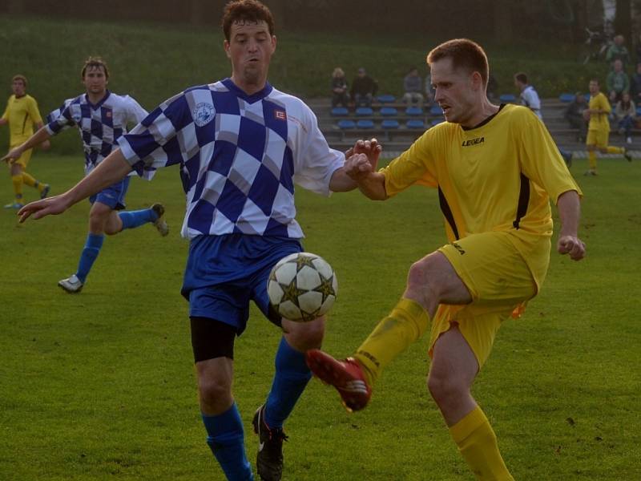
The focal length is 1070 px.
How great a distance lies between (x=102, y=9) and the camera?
4725 cm

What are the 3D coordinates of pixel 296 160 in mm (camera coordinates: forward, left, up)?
(5613, 129, 420)

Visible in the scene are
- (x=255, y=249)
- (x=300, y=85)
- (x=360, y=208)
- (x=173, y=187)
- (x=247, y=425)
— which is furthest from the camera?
(x=300, y=85)

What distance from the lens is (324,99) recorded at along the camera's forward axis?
37625 millimetres

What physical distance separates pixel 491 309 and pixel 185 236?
1.59 metres

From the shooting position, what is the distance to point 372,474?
563cm

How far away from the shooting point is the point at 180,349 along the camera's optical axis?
8.48 metres

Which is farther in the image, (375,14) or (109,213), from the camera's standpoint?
(375,14)

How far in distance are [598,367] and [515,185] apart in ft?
10.6

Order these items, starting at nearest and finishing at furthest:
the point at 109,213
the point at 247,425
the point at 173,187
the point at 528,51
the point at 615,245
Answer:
the point at 247,425, the point at 109,213, the point at 615,245, the point at 173,187, the point at 528,51

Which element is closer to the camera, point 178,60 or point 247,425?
point 247,425

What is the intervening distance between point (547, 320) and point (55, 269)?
5830mm

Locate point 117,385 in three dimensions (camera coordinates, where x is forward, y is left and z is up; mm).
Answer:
(7410, 1412, -1005)

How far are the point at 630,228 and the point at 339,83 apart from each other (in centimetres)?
1997

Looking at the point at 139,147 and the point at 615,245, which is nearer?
the point at 139,147

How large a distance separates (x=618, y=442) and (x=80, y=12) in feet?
144

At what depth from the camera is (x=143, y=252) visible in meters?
13.6

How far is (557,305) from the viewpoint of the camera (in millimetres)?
10203

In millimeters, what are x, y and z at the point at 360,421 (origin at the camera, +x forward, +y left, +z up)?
(6570, -244, -1114)

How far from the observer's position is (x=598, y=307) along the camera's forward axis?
32.9 feet

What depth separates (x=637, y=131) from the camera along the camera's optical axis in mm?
33406

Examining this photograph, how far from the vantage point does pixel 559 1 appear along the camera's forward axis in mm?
48688

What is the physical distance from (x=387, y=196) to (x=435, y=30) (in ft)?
147
